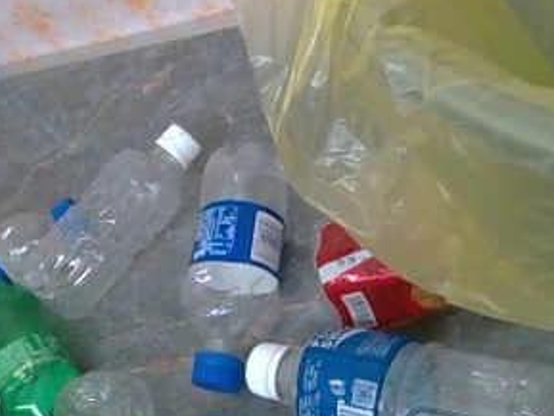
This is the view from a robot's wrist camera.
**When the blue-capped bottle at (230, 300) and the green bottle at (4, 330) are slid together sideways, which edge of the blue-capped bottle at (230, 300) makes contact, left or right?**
left

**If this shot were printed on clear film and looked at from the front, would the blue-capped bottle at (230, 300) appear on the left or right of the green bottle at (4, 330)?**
right

